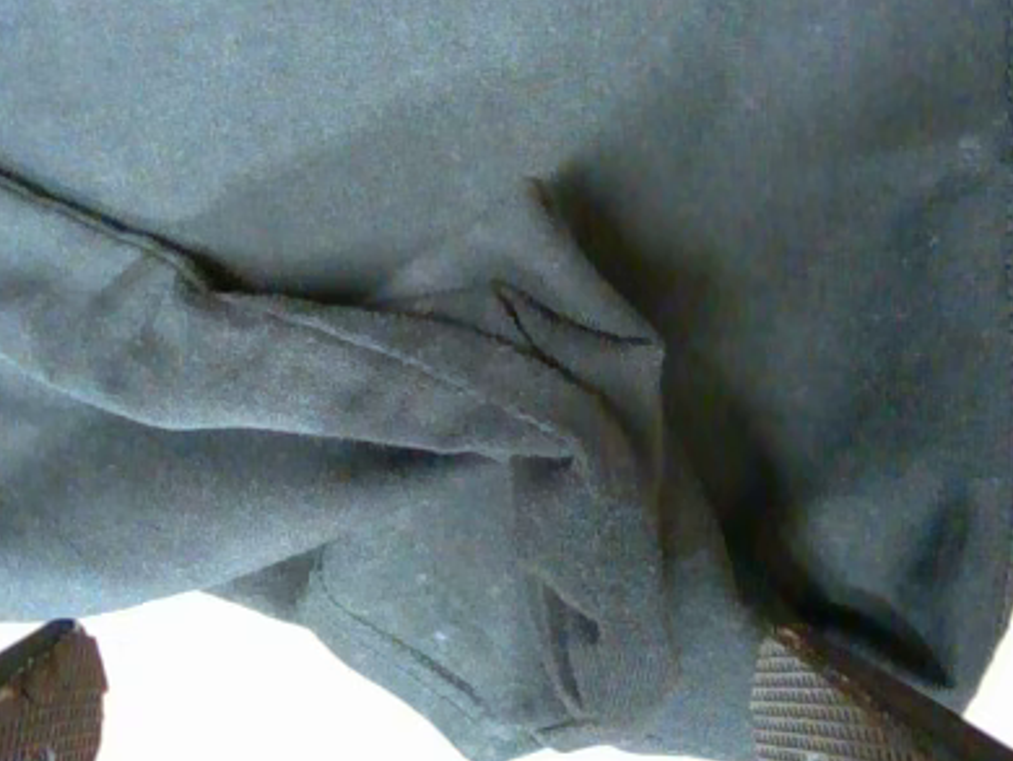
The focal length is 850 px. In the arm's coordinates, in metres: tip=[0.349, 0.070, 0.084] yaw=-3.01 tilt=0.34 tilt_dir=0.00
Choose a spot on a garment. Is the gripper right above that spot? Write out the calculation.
Garment: at (476, 276)
Spot straight below the gripper: (554, 416)
Gap right in the picture ≈ -0.019 m
Gap up in the picture ≈ 0.021 m
Picture right, in the arm's axes = (cos(yaw), sin(yaw)) = (cos(-3.01), sin(-3.01)) = (-0.991, -0.131)
Picture up, in the arm's axes = (-sin(yaw), cos(yaw)) = (0.131, -0.991)
Move = gap right × picture right + gap up × picture up = -0.019 × (-0.991, -0.131) + 0.021 × (0.131, -0.991) = (0.022, -0.018) m
New position = tip + move = (0.349, 0.070) + (0.022, -0.018) = (0.371, 0.052) m
Length of the move = √(0.022² + (-0.018)²) = 0.028 m
Lined up (within 0.02 m)? 0.028 ≥ 0.02, so no
